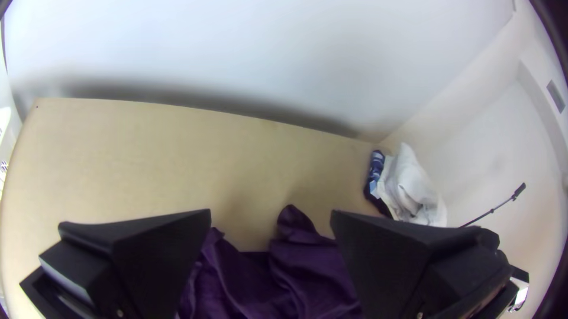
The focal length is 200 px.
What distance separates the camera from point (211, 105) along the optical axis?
60.9 centimetres

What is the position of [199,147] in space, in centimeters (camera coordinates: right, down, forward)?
(-12.9, -2.8, 35.9)

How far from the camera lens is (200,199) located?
313mm

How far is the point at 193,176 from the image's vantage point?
1.072ft

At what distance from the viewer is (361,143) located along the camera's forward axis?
662 mm

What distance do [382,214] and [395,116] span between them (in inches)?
24.48

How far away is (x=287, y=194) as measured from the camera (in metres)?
0.403

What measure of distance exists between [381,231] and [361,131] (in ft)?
3.297

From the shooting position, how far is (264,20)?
0.396 m

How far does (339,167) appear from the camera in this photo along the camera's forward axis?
52.8 cm

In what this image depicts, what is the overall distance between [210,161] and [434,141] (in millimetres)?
1145

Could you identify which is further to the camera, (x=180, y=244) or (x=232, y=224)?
(x=232, y=224)

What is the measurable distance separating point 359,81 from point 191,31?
557mm

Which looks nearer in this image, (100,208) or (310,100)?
(100,208)

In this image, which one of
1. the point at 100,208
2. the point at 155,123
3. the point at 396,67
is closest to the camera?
the point at 100,208

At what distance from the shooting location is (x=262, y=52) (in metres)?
0.478

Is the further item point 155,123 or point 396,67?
point 396,67

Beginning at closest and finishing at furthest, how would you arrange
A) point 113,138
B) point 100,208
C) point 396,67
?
point 100,208
point 113,138
point 396,67

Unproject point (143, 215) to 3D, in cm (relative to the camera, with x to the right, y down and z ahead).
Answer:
(-18.7, 7.7, 25.4)

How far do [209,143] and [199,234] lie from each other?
0.990 feet

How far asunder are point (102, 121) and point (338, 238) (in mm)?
409

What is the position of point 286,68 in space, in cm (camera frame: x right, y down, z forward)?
(4.9, -27.3, 53.9)

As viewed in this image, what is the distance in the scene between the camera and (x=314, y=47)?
0.485m
